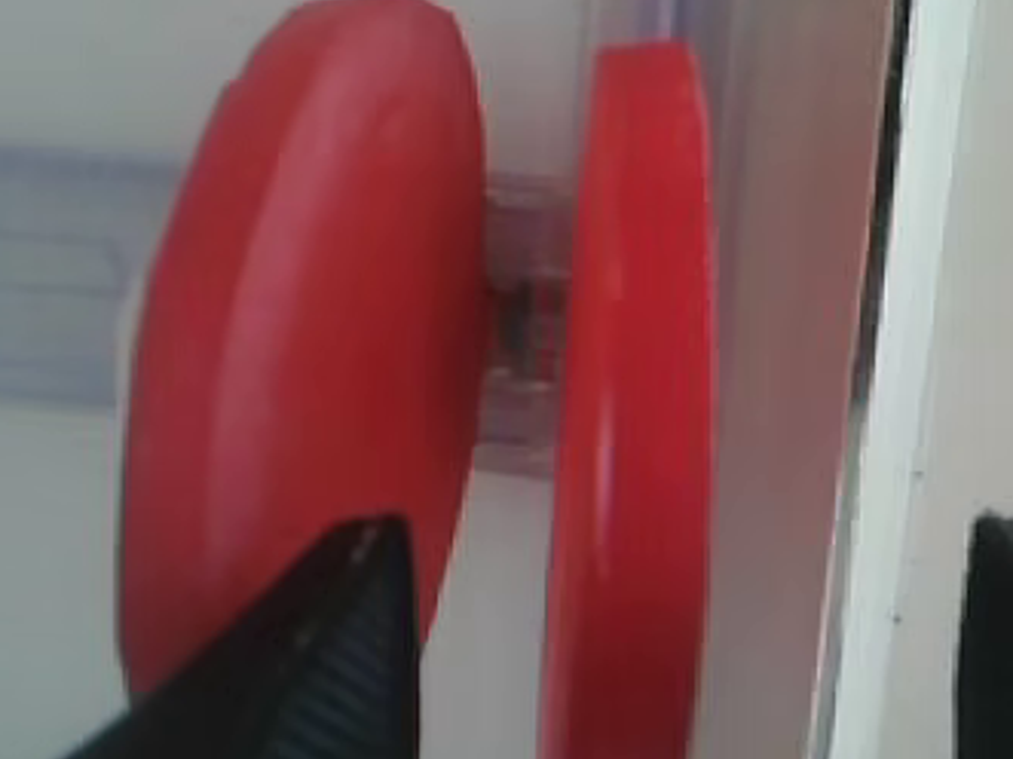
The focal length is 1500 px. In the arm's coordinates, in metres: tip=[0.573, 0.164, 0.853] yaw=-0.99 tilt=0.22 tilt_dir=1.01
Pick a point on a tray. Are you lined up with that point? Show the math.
Tray: at (763, 332)
Where the gripper would land: (686, 579)
Error right in the picture ≈ 0.005 m
Error up in the picture ≈ 0.004 m
Picture right, in the arm's axes = (cos(yaw), sin(yaw)) = (cos(-0.99), sin(-0.99)) = (0.549, -0.836)
Picture up, in the arm's axes = (-sin(yaw), cos(yaw)) = (0.836, 0.549)
Move = error right · picture right + error up · picture up = 0.005 · (0.549, -0.836) + 0.004 · (0.836, 0.549) = (0.006, -0.002) m
Target = tip + move = (0.573, 0.164) + (0.006, -0.002) = (0.579, 0.162) m
Length of the move = √(0.006² + (-0.002)²) = 0.006 m
Lined up (within 0.02 m)? 0.006 < 0.02, so yes
